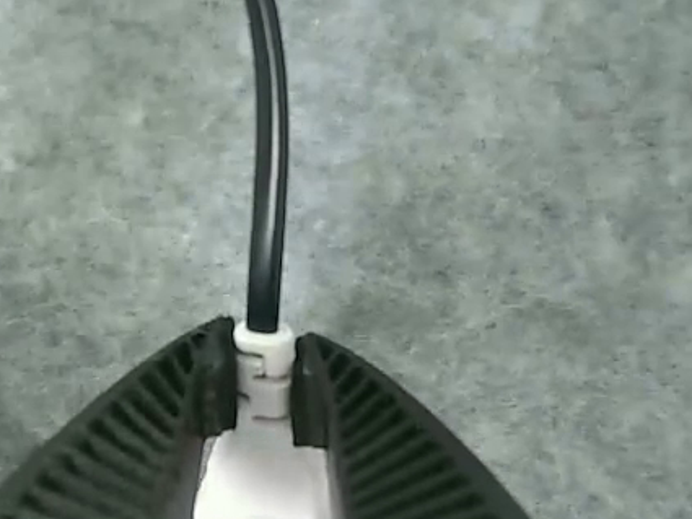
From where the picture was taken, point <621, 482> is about 0.178 m away.
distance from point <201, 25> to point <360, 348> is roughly 0.085 m
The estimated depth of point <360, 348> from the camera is 0.173 m.
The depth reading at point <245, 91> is 0.170 m.
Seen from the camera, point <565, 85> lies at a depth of 0.174 m.
